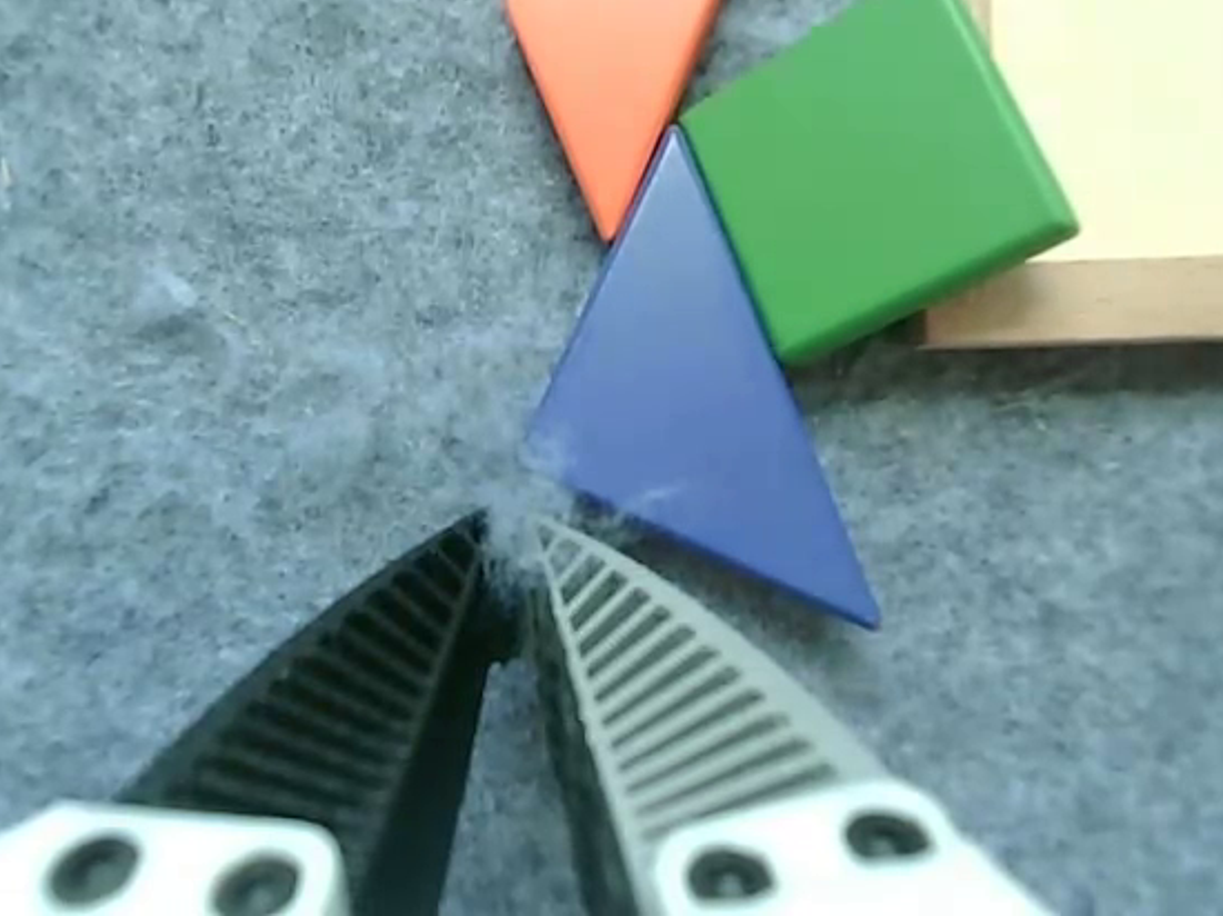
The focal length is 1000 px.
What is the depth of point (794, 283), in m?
0.119
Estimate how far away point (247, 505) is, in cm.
13.5
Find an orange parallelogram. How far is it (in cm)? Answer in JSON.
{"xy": [628, 7], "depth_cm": 12.6}
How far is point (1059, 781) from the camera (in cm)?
12.5
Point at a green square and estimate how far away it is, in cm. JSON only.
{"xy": [872, 163], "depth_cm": 11.5}
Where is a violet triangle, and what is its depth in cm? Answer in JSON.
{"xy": [699, 403], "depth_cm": 12.0}
